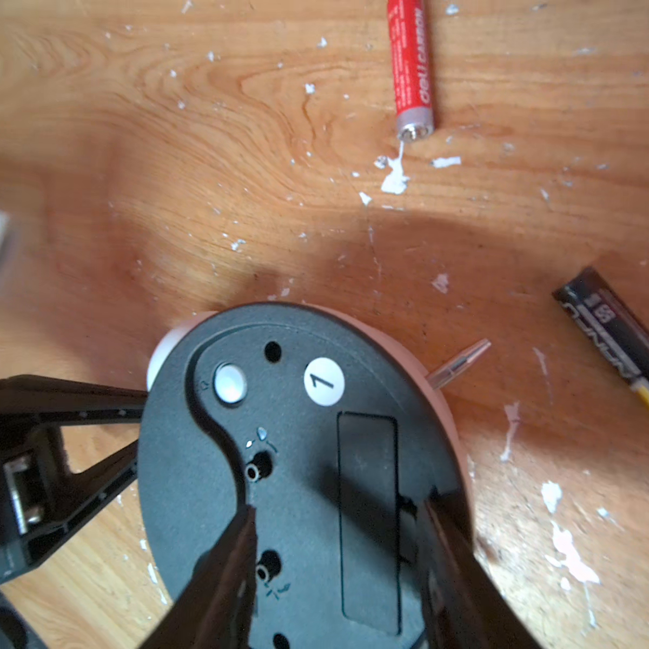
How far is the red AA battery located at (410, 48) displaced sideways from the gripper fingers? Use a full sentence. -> Seen from the wrist camera, the red AA battery located at (410, 48) is offset from the fingertips by 2.4cm right.
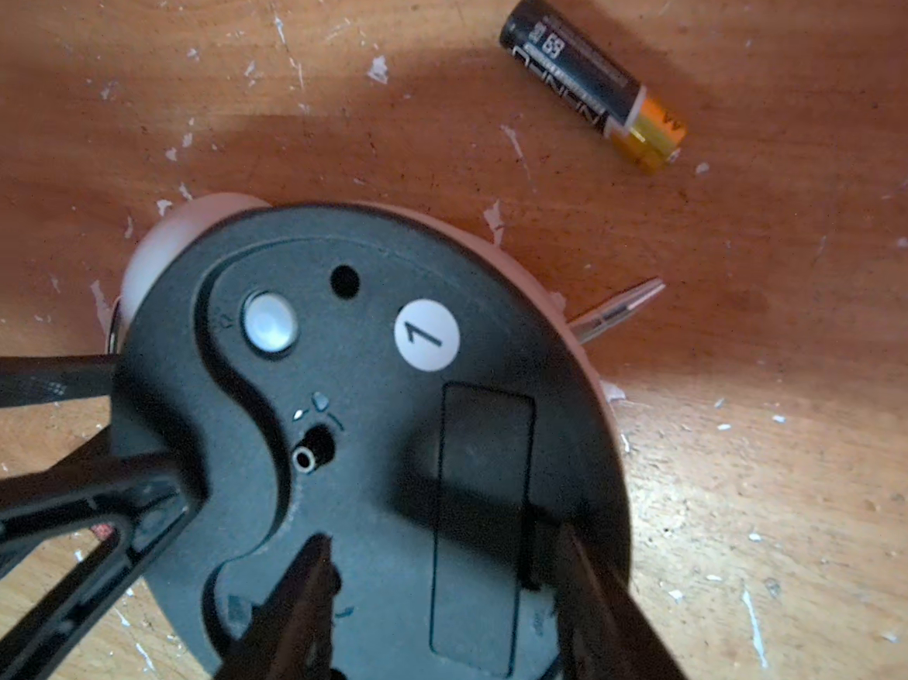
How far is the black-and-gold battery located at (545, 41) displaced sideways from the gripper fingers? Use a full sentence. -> Seen from the wrist camera, the black-and-gold battery located at (545, 41) is offset from the fingertips by 2.1cm right.
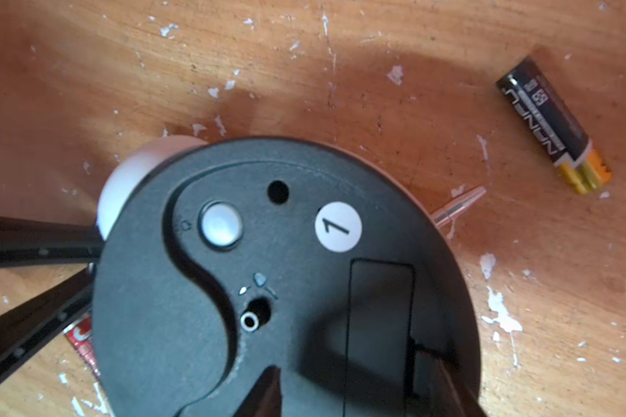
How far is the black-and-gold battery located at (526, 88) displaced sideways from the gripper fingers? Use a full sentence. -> Seen from the wrist camera, the black-and-gold battery located at (526, 88) is offset from the fingertips by 5.5cm right.
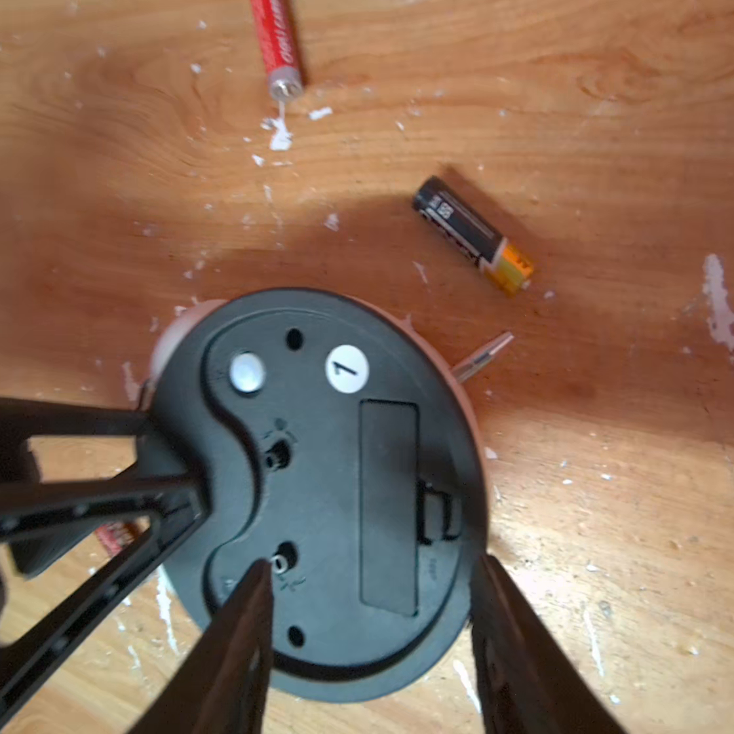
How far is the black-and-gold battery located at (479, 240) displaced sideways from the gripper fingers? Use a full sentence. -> Seen from the wrist camera, the black-and-gold battery located at (479, 240) is offset from the fingertips by 3.4cm right.
